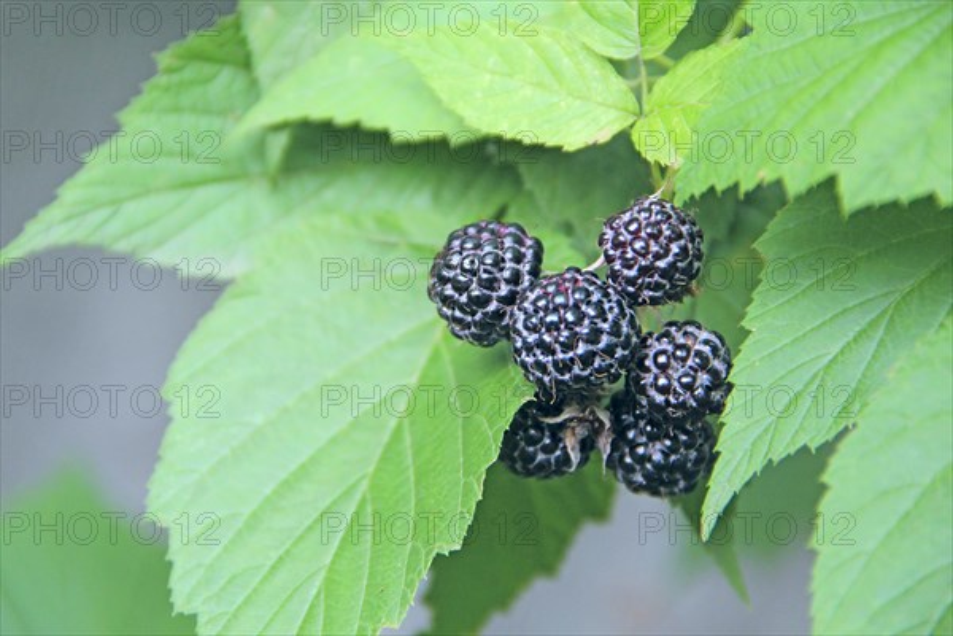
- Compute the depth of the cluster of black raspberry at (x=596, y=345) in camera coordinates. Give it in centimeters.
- 18.6cm
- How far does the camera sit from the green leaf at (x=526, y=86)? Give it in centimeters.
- 19.8cm
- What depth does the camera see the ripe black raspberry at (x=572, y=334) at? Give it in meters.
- 0.184m
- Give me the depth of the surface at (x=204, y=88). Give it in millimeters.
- 228mm
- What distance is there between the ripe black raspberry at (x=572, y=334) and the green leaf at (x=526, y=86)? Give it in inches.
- 1.2in
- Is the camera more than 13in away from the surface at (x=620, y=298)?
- no
